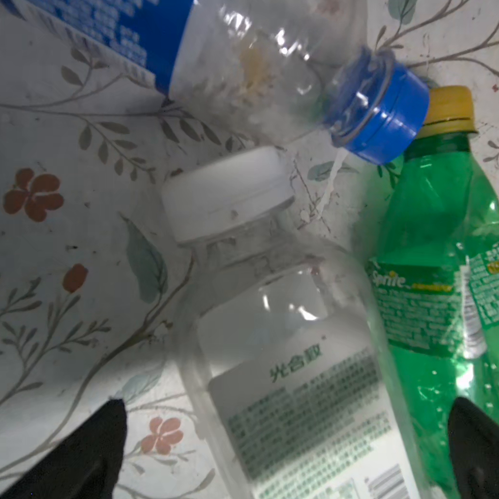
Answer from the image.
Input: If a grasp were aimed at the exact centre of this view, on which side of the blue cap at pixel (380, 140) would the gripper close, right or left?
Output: left
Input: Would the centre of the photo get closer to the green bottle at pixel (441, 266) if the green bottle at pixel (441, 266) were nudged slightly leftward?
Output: yes
